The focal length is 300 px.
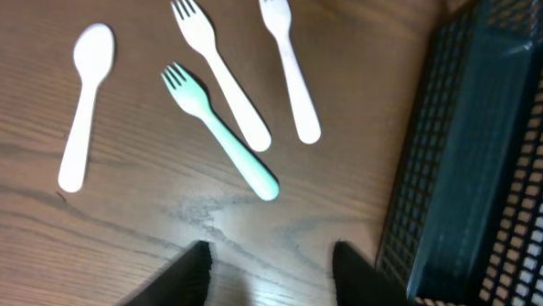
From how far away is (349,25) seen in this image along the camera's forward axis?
11.01 inches

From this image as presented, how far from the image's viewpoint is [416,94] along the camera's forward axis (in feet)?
0.932

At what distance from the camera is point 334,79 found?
0.933 feet

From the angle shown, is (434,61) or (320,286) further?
(320,286)

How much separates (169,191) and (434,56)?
0.274 metres

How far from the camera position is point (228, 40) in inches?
10.89

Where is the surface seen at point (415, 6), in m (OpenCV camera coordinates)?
(0.137, -0.138, 0.280)

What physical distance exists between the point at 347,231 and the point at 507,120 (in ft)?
0.627

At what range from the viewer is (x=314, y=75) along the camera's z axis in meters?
0.283

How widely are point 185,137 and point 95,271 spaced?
0.164m

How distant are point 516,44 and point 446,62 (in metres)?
0.118

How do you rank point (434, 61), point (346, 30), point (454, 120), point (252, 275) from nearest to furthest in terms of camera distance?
1. point (454, 120)
2. point (434, 61)
3. point (346, 30)
4. point (252, 275)

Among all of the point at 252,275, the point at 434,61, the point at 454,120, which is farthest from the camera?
the point at 252,275

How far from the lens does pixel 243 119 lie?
11.07 inches

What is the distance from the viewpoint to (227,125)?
11.22 inches

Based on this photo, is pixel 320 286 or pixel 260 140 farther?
pixel 320 286

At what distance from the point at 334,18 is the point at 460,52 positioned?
11.5cm

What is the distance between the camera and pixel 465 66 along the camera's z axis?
0.656ft

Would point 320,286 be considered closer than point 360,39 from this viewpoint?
No

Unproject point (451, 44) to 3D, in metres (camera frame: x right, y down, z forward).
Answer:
(0.141, -0.085, 0.233)

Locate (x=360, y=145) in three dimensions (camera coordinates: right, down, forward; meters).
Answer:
(0.087, -0.008, 0.292)

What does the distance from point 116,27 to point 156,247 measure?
215 mm

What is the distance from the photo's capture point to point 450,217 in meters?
0.301
